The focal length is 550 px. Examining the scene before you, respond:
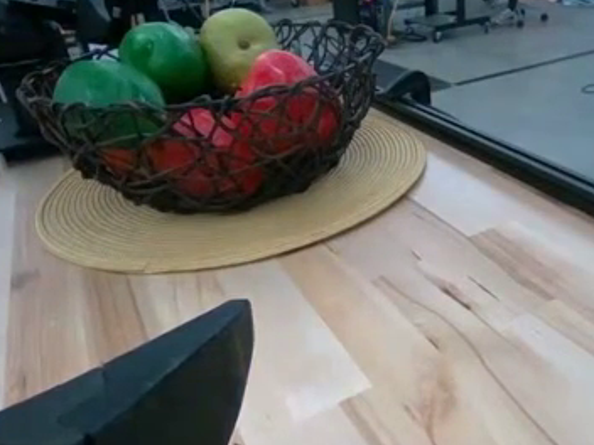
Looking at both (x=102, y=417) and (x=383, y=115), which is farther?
(x=383, y=115)

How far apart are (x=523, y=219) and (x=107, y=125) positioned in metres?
0.301

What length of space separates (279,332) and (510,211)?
19.4 cm

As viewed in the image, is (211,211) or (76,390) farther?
(211,211)

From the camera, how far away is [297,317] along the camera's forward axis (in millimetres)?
318

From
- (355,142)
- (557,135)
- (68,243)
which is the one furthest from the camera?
(557,135)

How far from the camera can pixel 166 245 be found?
0.415m

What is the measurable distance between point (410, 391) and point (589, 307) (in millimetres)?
116

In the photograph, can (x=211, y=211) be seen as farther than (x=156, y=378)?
Yes

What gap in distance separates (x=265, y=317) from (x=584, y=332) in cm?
17.6

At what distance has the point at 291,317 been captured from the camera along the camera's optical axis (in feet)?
1.045

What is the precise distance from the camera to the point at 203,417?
8.7 centimetres

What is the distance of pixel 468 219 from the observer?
0.383 m

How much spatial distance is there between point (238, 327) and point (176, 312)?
0.824 ft

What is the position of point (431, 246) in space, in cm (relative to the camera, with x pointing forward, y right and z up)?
(36.0, 9.1, -1.7)

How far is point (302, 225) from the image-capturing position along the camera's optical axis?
0.408 metres

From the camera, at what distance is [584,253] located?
1.066 ft

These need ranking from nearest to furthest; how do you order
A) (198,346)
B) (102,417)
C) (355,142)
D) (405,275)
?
(102,417)
(198,346)
(405,275)
(355,142)

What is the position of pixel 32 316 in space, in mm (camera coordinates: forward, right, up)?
(363, -159, -58)

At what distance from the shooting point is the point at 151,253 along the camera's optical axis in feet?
1.332

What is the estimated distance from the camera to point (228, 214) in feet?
1.448

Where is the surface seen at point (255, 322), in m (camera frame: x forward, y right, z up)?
(0.321, -0.022, -0.058)
